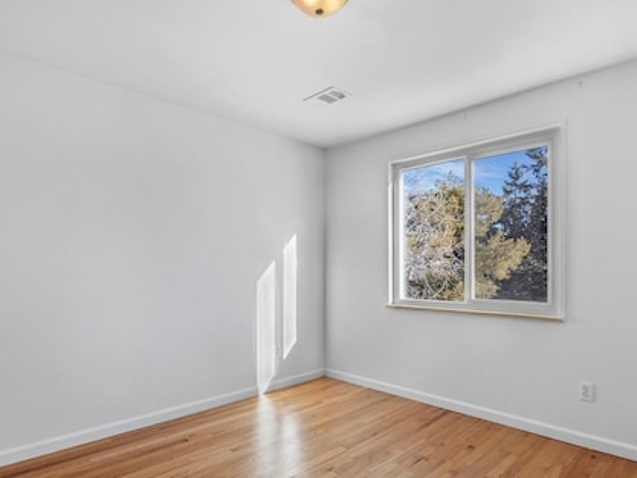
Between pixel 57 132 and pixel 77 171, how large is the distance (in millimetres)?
269

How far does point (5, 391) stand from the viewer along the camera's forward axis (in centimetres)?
248

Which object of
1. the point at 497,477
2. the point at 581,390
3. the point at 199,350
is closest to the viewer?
the point at 497,477

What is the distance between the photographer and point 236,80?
2.94 meters

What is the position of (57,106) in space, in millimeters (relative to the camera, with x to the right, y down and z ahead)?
(-1701, -861, 2775)

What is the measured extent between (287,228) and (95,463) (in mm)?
2461

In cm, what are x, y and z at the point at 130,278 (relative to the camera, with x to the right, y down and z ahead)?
(-137, 29, 307)

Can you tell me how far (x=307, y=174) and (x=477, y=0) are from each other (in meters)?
2.54

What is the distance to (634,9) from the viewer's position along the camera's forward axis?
7.07 feet

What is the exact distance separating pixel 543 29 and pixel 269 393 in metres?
3.44

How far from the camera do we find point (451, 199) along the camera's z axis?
3.66m

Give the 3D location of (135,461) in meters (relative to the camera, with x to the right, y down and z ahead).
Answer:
(-1.12, 1.36, 2.52)

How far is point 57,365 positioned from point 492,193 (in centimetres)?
336

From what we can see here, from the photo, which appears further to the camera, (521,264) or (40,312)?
(521,264)

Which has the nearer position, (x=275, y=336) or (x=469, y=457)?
(x=469, y=457)

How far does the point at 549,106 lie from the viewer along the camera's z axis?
300 centimetres

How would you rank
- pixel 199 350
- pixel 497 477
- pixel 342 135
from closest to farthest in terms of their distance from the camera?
1. pixel 497 477
2. pixel 199 350
3. pixel 342 135

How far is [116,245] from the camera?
9.87 ft

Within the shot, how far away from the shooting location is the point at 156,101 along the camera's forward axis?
327 cm

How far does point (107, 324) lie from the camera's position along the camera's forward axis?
293 centimetres

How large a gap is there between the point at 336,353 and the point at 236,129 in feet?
8.01

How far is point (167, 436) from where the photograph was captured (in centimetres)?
291
